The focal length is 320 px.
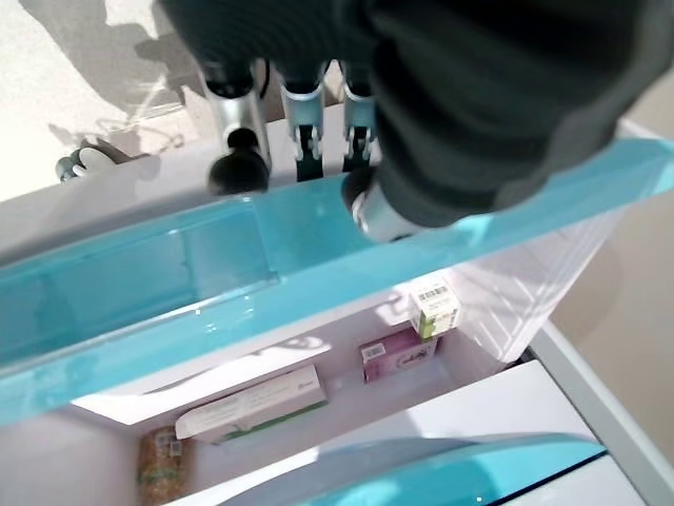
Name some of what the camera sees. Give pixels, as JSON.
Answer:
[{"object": "medicine boxes", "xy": [397, 353]}]

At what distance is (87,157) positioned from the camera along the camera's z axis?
1.932ft

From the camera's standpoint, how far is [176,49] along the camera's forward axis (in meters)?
0.556

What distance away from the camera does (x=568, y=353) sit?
24.4cm
